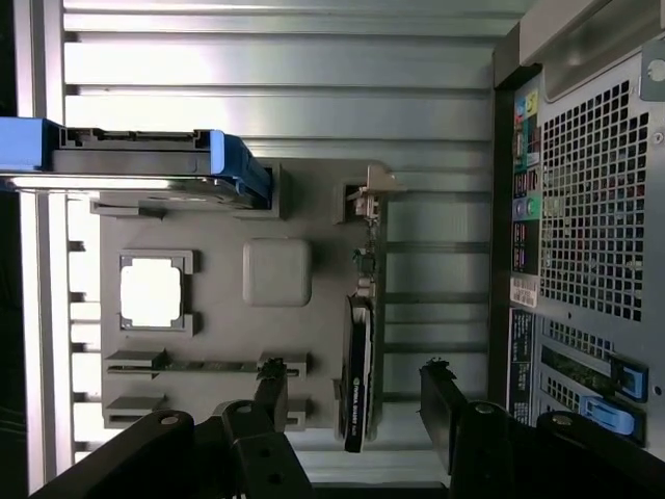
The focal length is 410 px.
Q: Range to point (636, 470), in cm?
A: 7.7
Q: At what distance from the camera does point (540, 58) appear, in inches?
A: 9.8
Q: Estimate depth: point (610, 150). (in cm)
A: 19.8
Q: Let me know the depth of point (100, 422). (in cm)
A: 32.4
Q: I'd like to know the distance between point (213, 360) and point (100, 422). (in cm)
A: 10.9
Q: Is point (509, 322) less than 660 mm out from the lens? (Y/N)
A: Y.
